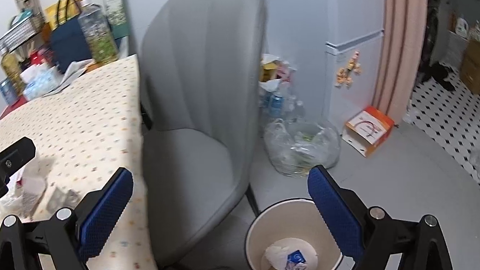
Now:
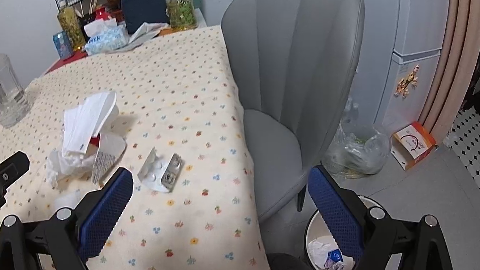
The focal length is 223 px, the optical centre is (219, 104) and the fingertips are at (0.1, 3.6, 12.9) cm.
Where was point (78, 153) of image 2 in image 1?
[9, 195]
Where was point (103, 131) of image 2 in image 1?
[26, 175]
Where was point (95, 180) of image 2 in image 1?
[25, 215]
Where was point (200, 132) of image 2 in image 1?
[96, 168]
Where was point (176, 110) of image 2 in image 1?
[83, 149]
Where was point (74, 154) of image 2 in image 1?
[8, 196]
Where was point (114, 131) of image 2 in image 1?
[39, 173]
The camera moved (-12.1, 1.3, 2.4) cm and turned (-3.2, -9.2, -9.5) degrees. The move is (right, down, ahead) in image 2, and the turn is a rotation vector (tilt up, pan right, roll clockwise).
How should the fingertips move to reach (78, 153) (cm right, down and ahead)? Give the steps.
Match in image 1: (9, 195)
Lens distortion: too large to triangulate
Depth ≈ 22.3 cm
Right of the camera ≈ -16.9 cm
Down from the camera ≈ 5.9 cm
Offset = (right, down, depth) - fingertips = (-16.9, 5.9, 22.3) - (0.1, 3.6, 12.9) = (-17.0, 2.3, 9.4) cm
Between the fingers? no
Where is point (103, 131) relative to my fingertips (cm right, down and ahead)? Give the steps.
Match in image 1: (26, 175)
Lens distortion: too large to triangulate
Depth ≈ 25.3 cm
Right of the camera ≈ -14.6 cm
Down from the camera ≈ 3.4 cm
Offset = (right, down, depth) - fingertips = (-14.6, 3.4, 25.3) - (0.1, 3.6, 12.9) = (-14.7, -0.2, 12.4) cm
Between the fingers? no
